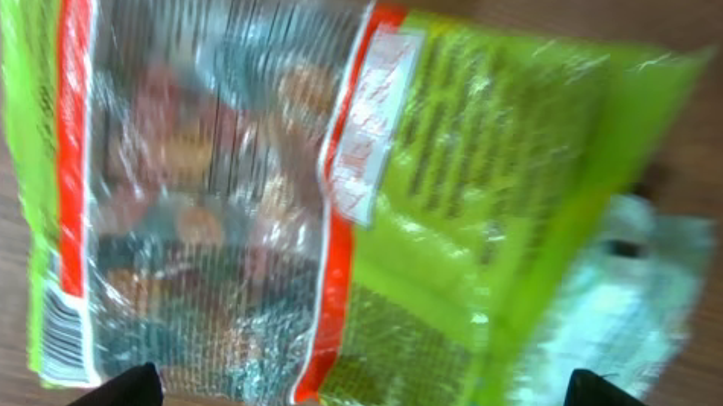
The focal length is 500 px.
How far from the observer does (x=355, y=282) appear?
16.6 centimetres

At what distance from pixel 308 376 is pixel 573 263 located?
0.101 metres

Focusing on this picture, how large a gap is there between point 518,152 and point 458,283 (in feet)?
0.151

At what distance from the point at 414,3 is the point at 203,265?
4.16 inches

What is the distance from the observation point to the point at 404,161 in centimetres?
15.0

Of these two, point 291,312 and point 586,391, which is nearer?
point 586,391

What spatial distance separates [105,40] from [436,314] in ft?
0.426

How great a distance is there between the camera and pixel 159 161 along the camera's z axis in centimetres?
15.0

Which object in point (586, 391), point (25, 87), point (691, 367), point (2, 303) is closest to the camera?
point (586, 391)

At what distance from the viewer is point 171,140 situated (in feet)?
0.487

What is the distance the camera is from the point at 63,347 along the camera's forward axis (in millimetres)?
171

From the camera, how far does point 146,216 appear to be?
0.510 ft

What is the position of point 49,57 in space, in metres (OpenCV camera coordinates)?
(-0.086, -0.040, 0.136)

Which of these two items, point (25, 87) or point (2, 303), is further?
point (2, 303)

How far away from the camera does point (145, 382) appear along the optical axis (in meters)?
0.086

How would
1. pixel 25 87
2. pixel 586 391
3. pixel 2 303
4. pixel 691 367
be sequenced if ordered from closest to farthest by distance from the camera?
1. pixel 586 391
2. pixel 25 87
3. pixel 2 303
4. pixel 691 367

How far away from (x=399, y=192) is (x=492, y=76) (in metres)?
0.044

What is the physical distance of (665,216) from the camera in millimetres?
175

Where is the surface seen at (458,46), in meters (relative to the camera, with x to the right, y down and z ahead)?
(0.028, -0.046, 0.144)

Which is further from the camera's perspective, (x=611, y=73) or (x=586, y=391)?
(x=611, y=73)

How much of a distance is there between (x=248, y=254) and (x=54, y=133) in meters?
0.068

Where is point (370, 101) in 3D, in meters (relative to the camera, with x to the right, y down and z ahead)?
(0.003, -0.030, 0.147)

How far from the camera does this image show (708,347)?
0.203 m
